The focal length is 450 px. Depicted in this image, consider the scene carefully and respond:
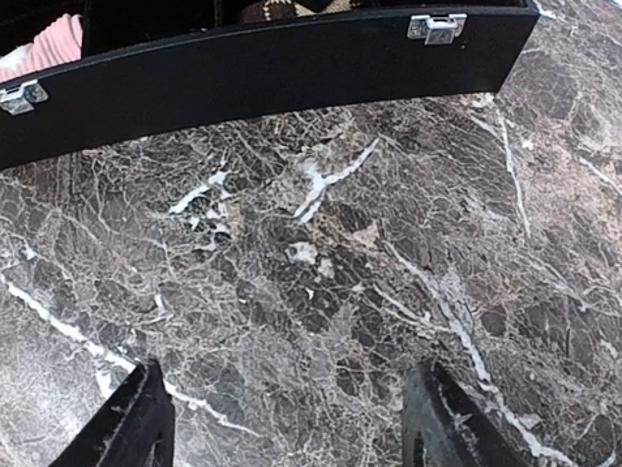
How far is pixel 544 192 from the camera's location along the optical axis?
251 mm

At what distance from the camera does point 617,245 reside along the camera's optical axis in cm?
24.0

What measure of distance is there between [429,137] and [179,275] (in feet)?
0.550

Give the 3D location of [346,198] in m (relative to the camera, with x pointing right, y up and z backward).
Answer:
(0.020, 0.019, -0.249)

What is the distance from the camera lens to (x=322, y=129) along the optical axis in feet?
0.865

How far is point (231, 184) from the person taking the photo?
0.826 ft

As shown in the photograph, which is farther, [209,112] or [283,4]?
[209,112]

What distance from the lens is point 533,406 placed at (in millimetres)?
211

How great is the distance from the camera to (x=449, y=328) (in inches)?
8.87

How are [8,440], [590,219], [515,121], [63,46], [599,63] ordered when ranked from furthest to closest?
[599,63] → [515,121] → [590,219] → [63,46] → [8,440]

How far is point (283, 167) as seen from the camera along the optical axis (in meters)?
0.255

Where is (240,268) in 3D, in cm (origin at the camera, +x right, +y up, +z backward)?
(-3.7, -1.8, -23.6)

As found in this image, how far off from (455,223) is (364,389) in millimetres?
104

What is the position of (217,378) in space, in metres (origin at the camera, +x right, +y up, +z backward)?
(-0.047, -0.074, -0.216)

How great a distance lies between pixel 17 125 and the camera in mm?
218

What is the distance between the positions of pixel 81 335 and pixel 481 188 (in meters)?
0.245

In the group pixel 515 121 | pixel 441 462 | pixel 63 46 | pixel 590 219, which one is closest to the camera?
pixel 441 462

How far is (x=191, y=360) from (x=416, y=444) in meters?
0.167

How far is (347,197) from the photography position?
0.817 ft

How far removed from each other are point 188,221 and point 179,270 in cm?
2.9

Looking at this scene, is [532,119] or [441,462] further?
[532,119]

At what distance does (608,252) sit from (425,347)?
0.136 metres
